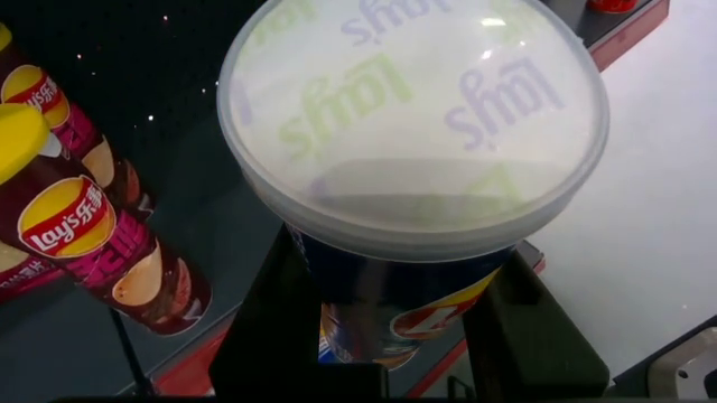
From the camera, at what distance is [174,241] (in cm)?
38.3

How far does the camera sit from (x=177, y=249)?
1.233 feet

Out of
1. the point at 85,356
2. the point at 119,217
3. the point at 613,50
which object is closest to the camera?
the point at 119,217

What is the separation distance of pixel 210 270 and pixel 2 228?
18.4 cm

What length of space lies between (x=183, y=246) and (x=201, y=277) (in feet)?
0.201

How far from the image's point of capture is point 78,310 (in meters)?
0.353

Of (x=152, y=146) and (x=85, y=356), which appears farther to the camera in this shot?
(x=152, y=146)

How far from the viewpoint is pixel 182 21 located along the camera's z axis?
0.432m

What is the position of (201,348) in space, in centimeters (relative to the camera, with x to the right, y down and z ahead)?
(-13.5, 11.8, 31.1)

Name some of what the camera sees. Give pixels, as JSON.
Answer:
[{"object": "translucent plastic lid", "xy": [415, 112]}]

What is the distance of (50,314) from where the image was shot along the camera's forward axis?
0.354 meters

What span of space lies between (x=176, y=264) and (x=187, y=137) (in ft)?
0.854

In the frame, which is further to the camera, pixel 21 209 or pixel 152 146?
pixel 152 146

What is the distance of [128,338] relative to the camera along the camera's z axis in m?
0.330

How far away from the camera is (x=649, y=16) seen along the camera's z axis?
21.39 inches

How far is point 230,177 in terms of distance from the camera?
0.433 meters

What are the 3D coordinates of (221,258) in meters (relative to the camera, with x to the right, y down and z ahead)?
(-0.138, 0.047, 0.363)

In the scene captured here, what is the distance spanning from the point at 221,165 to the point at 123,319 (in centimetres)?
19.8
